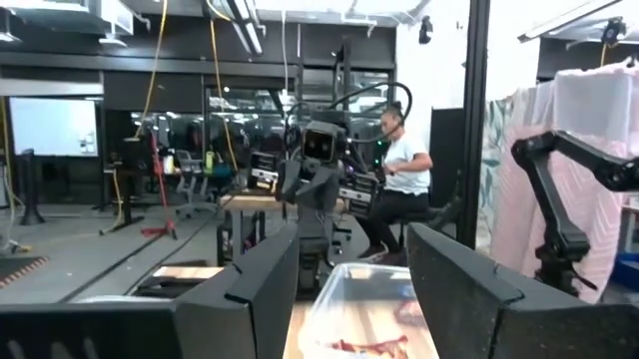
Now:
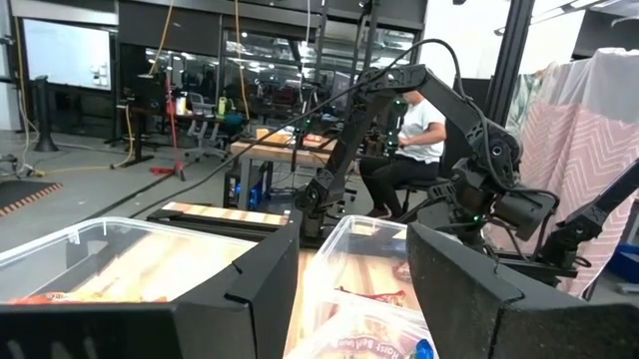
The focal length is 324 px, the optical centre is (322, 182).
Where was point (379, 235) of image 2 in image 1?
[377, 278]
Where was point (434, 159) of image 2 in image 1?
[423, 190]
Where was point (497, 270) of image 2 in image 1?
on the gripper
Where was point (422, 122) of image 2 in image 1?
[406, 155]
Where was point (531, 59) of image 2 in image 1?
[499, 85]
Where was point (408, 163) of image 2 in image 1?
[398, 196]
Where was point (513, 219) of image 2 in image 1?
moved
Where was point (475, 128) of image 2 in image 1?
moved
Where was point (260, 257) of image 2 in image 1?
on the gripper
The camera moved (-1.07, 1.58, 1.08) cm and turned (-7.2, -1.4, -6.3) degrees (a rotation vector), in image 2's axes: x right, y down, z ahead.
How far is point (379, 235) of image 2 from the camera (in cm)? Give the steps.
Match in image 1: (377, 278)
Lens distortion: small
Without the rotation = (377, 278) rotated by (7.2, 1.4, 6.3) degrees = (375, 241)
Parallax in y = 241 - 235 = 6 px, too small to triangulate
Estimated depth ≈ 55.1 cm
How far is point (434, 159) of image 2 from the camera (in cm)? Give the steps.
Match in image 1: (423, 190)
Lens distortion: small
Without the rotation = (423, 190) rotated by (7.2, 1.4, 6.3) degrees = (433, 161)
Parallax in y = 161 - 159 = 2 px, too small to triangulate
Estimated depth ≈ 265.5 cm
